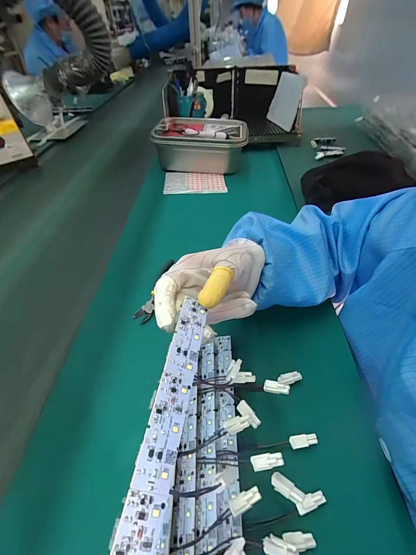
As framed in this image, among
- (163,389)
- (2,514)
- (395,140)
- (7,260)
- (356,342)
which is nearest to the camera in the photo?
(163,389)

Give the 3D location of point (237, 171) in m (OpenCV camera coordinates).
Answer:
(0.080, -0.283, 0.694)

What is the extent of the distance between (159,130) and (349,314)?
0.612 meters

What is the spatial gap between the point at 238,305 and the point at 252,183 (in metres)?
0.527

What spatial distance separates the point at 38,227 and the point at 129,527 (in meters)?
0.579

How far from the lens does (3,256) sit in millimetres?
495

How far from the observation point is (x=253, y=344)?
13.77 inches

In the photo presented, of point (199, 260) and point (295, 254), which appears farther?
point (295, 254)

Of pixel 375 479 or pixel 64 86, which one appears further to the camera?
pixel 64 86

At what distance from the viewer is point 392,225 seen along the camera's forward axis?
1.007 feet

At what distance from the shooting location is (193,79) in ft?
2.771

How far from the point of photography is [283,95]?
0.891 m

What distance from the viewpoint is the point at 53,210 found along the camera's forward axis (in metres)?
0.605

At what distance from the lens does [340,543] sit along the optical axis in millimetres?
220

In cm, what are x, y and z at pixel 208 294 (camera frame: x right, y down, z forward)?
(0.1, 1.4, 22.0)

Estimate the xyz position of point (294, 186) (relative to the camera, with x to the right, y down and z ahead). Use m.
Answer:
(0.229, -0.243, 0.693)

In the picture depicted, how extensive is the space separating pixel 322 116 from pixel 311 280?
1053 millimetres

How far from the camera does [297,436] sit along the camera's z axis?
10.27 inches

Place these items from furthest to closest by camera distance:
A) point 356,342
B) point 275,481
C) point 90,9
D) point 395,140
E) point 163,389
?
point 90,9 > point 395,140 > point 356,342 > point 275,481 > point 163,389

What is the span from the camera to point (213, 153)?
2.149 feet

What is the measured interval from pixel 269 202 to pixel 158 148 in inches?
12.54

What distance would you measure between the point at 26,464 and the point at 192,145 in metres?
0.656

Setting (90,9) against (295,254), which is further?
(90,9)
